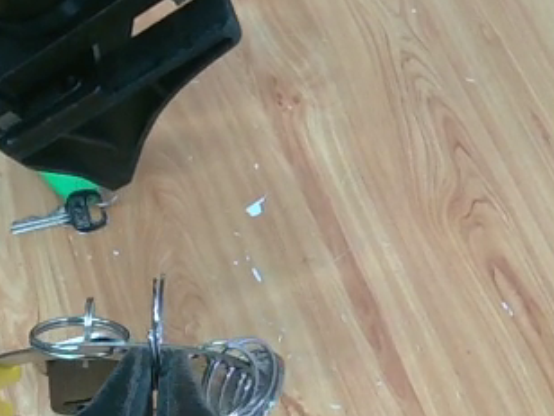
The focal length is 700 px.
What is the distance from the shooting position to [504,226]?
45.7 cm

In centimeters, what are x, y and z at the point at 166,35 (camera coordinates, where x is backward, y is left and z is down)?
(-25.0, 4.0, -6.0)

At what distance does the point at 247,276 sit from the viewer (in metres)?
0.390

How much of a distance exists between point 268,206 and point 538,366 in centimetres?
18.0

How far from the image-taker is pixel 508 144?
490 millimetres

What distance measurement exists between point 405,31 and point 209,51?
29.1 cm

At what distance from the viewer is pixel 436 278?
42.5 centimetres

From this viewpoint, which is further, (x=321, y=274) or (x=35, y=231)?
(x=321, y=274)

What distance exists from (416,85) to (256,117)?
119mm

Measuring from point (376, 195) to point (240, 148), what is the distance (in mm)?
88

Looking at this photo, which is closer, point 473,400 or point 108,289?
point 108,289

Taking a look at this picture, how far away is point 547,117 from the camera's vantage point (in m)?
0.511

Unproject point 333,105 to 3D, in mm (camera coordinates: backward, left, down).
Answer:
(-464, -34, -64)

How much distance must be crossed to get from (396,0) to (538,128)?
0.435 feet

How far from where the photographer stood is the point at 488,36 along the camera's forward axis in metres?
0.533

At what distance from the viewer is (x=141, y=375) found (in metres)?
0.123

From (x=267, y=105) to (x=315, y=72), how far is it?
0.045 m

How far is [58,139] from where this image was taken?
282 mm

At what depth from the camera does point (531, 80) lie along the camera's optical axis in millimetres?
524

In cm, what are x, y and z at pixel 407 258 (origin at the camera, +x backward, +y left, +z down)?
(-42.5, -7.6, 3.1)
